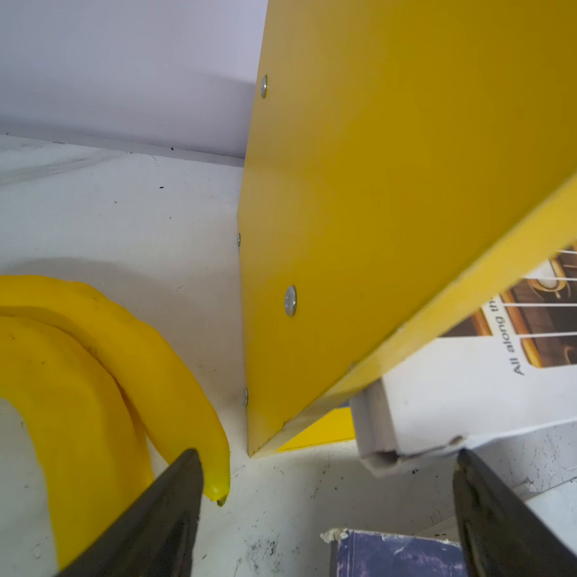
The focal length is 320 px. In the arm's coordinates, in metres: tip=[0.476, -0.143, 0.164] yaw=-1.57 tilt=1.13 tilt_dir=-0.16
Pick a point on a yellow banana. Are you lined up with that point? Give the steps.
Yellow banana: at (126, 345)
Going straight down, the gripper lands at: (259, 506)
Error right in the image ≈ -0.087 m
Error up in the image ≈ 0.062 m
Image right, in the arm's axes = (cos(yaw), sin(yaw)) = (cos(-1.57), sin(-1.57)) = (0.001, -1.000)
Image up, in the arm's axes = (-sin(yaw), cos(yaw)) = (1.000, 0.001)
Move = error right * image right + error up * image up = -0.087 * (0.001, -1.000) + 0.062 * (1.000, 0.001) = (0.062, 0.087) m
Target = tip + move = (0.476, -0.143) + (0.062, 0.087) = (0.538, -0.056) m
Length of the move = sqrt(0.062^2 + 0.087^2) = 0.107 m
Lined up (within 0.02 m)? 0.107 >= 0.02, so no
